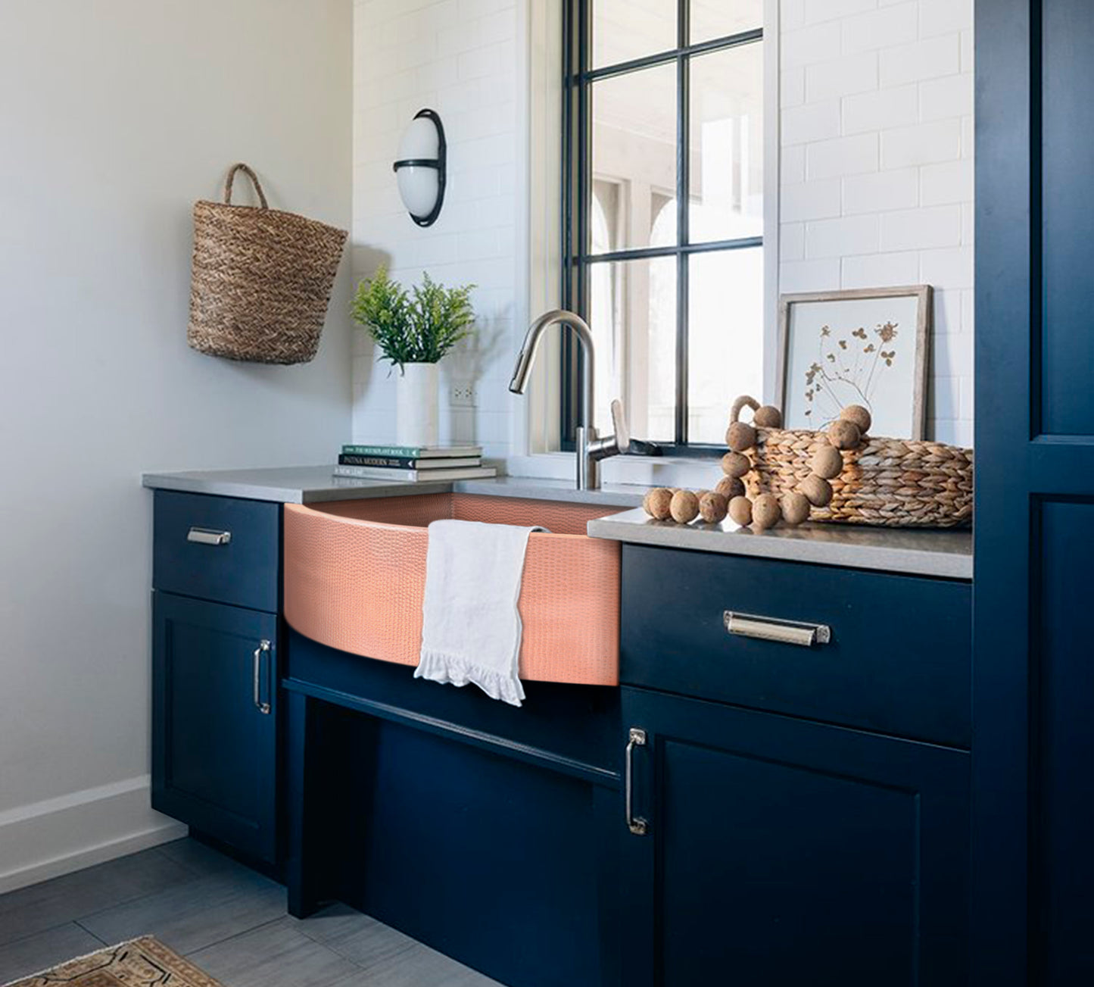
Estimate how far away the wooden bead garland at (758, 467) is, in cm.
166.4
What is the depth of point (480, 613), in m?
1.85
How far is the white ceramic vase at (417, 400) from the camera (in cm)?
283.0
